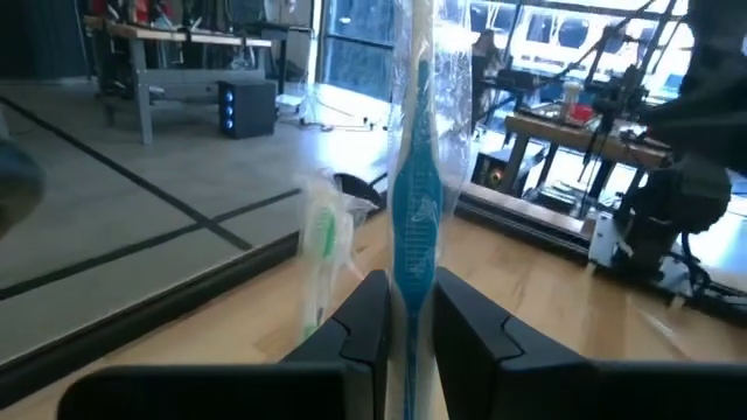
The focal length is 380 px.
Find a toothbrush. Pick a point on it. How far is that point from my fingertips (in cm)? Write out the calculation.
Where the fingertips would meet: pixel (411, 279), depth ≈ 11.0 cm
Toothbrush: pixel (418, 187), depth ≈ 8.6 cm
Forward = object depth − fingertip depth = 8.6 − 11.0 = -2.4 cm
Right of the fingertips ≈ 0.0 cm
Down from the fingertips ≈ -2.5 cm
Total distance = √(forward² + right² + down²) = √((-2.4)² + 0.0² + (-2.5)²) = 3.5 cm
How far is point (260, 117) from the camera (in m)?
3.566
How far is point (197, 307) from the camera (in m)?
0.359
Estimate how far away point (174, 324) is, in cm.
33.5
